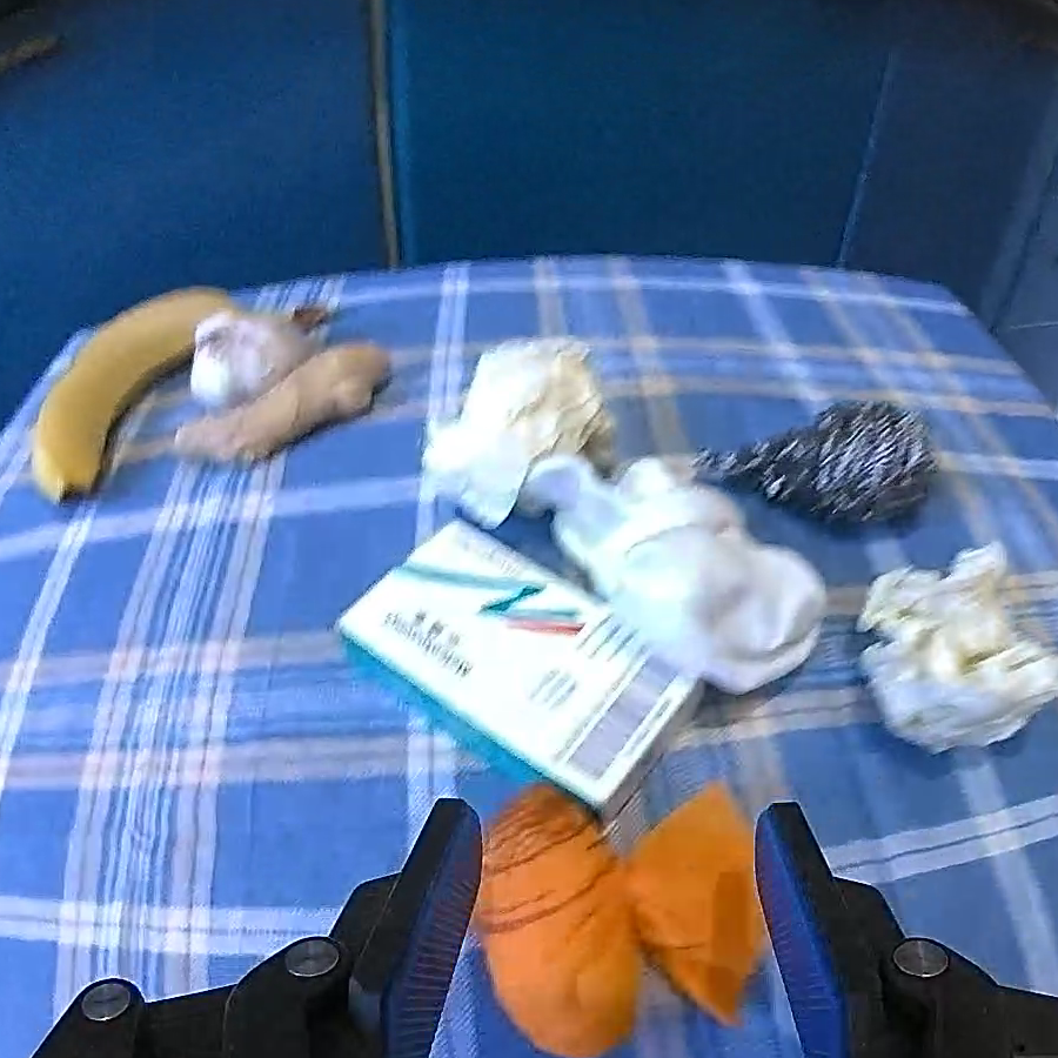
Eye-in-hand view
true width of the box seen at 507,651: 5.2 centimeters
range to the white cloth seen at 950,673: 17.0 centimeters
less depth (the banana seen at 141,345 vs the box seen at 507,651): The box
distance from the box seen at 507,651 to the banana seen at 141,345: 25.4 centimeters
